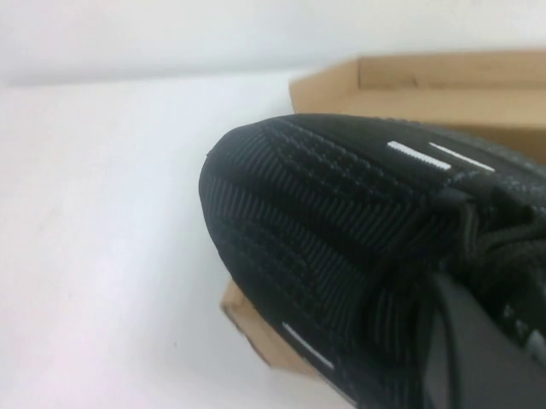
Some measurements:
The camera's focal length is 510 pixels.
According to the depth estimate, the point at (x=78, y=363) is 57.9 cm from the camera.
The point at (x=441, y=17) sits 64.0 cm from the camera.
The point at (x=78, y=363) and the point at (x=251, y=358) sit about 20.7 cm from each other.
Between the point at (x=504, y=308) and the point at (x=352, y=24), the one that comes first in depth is the point at (x=504, y=308).
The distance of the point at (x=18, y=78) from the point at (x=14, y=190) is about 27.9 cm.
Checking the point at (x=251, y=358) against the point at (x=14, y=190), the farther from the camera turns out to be the point at (x=14, y=190).
